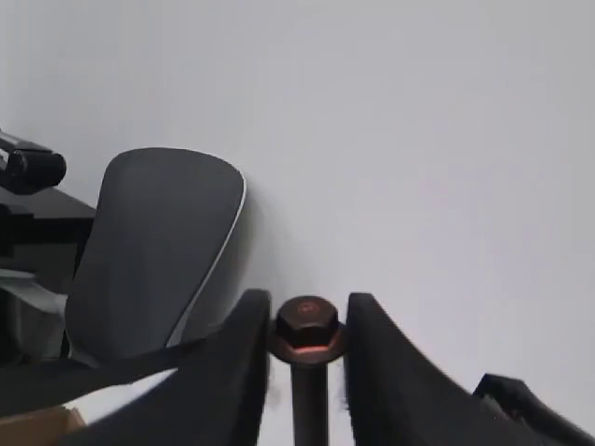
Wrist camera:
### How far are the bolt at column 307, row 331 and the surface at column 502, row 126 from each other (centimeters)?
As the crow flies, the bolt at column 307, row 331 to the surface at column 502, row 126 is 64.2 centimeters.

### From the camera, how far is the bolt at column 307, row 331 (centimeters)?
Along the camera's viewing axis, the bolt at column 307, row 331 is 11.1 centimeters out.

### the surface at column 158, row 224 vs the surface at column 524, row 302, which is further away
In this photo, of the surface at column 158, row 224 and the surface at column 524, row 302, the more distant one is the surface at column 158, row 224.

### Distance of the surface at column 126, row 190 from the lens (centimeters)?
Along the camera's viewing axis, the surface at column 126, row 190 is 110.4 centimeters out.

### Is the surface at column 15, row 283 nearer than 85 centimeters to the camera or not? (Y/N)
N

